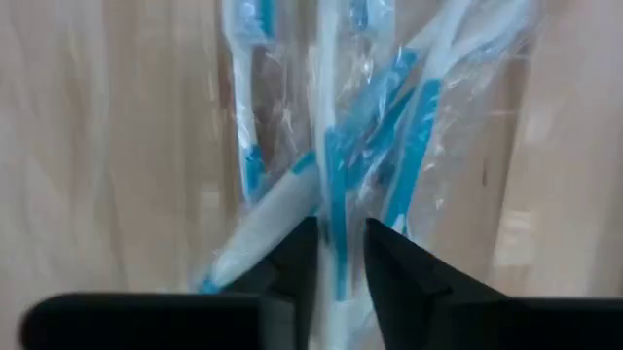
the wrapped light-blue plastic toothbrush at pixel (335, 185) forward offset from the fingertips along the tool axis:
0.6 cm
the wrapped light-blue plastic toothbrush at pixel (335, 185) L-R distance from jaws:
left: 0.3 cm
